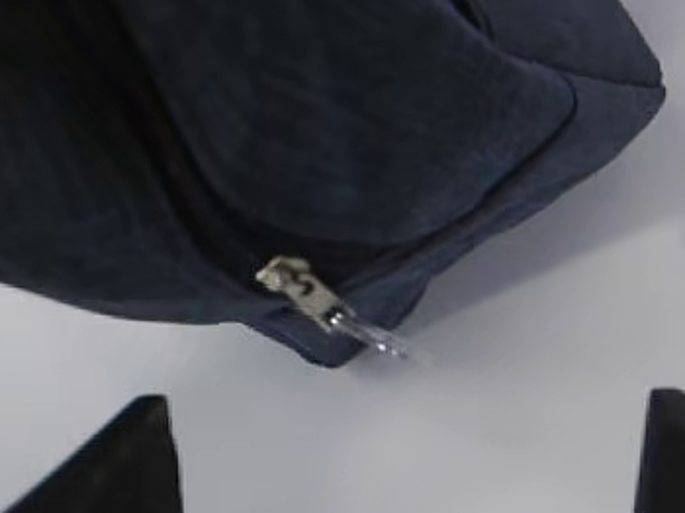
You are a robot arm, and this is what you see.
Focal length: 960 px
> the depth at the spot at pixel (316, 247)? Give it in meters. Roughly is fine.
Its depth is about 0.15m.
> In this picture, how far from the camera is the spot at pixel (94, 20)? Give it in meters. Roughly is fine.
Roughly 0.14m from the viewpoint.
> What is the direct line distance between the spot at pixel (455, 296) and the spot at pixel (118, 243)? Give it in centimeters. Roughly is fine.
About 16cm.
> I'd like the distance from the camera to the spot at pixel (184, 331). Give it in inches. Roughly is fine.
Approximately 12in.
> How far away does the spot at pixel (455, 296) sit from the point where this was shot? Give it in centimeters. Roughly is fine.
Roughly 29cm.
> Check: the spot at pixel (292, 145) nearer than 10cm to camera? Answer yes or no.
No.
